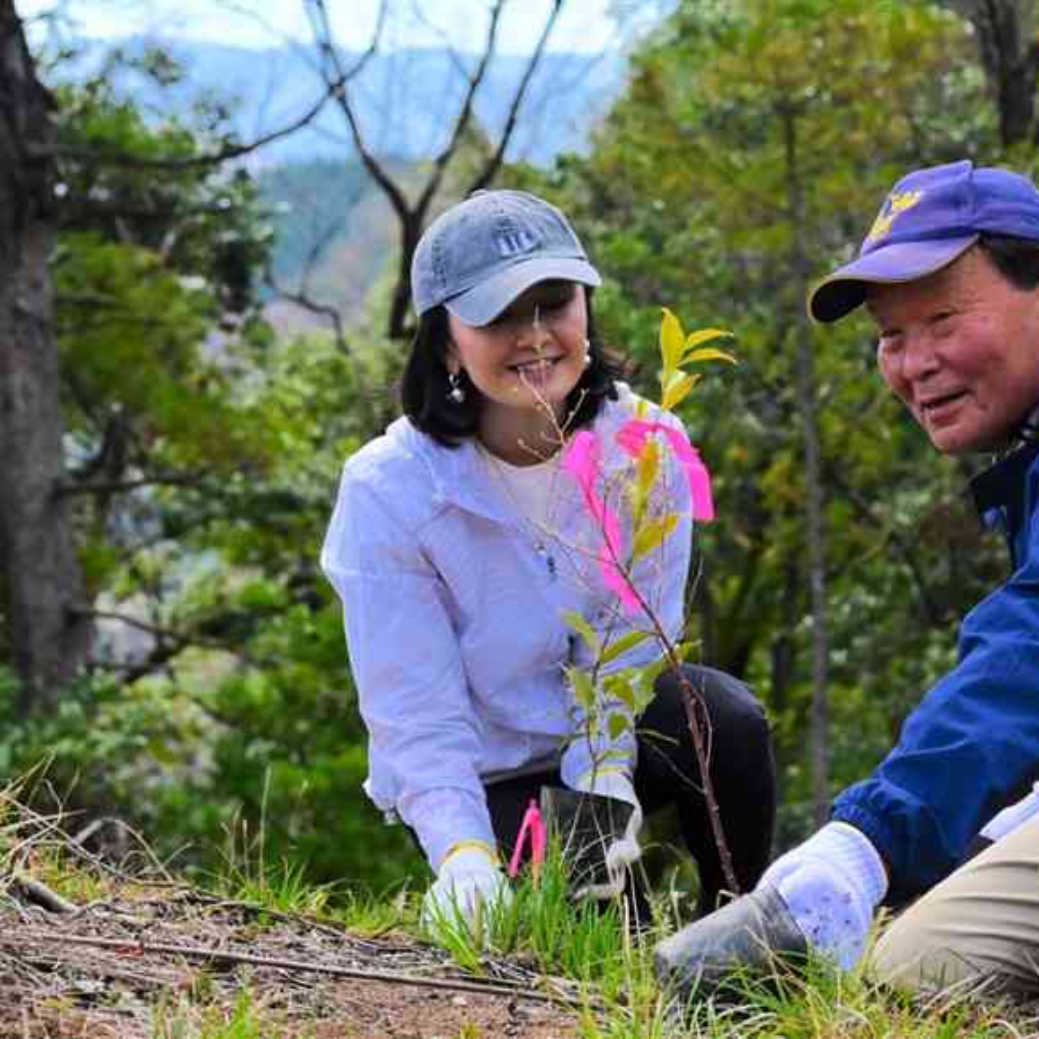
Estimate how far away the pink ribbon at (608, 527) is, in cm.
343.6
